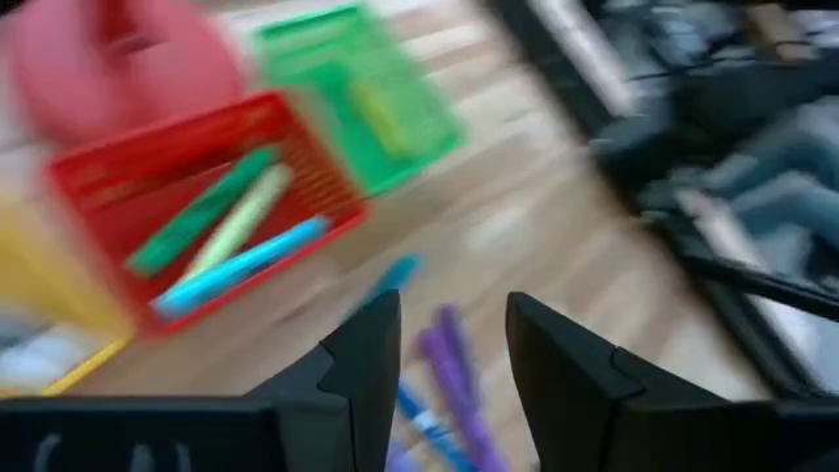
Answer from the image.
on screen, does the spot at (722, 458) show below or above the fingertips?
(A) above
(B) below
(B) below
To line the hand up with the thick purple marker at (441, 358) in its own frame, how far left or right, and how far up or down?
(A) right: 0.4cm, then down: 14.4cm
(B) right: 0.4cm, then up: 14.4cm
(A) right: 0.4cm, then down: 14.4cm
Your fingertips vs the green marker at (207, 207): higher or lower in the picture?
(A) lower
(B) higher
(A) lower
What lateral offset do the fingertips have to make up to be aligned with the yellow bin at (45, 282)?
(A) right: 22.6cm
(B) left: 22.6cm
(B) left: 22.6cm
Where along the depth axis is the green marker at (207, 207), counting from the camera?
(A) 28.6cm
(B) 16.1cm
(A) 28.6cm
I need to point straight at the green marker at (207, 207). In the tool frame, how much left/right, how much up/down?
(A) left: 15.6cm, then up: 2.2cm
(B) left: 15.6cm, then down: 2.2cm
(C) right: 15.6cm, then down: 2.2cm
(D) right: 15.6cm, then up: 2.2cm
(B) left: 15.6cm, then down: 2.2cm
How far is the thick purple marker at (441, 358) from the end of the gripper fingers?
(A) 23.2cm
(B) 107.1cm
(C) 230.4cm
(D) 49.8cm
(A) 23.2cm
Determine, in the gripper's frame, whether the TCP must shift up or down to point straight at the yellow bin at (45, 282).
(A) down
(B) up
(A) down
